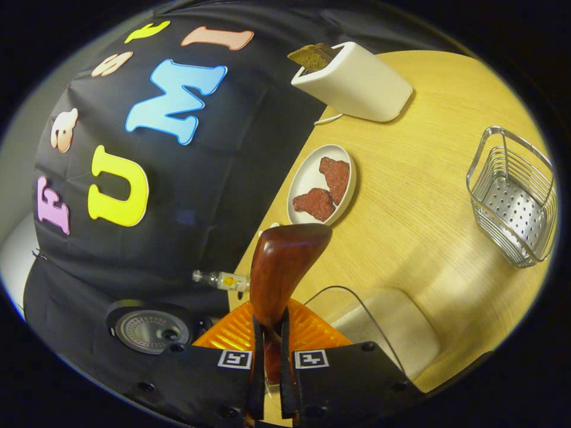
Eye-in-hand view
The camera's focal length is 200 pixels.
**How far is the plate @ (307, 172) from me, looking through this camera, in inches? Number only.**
18.9

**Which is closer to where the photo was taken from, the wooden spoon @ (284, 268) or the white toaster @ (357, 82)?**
wooden spoon

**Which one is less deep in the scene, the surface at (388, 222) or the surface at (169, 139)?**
surface at (388, 222)

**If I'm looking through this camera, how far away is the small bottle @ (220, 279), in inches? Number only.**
20.5

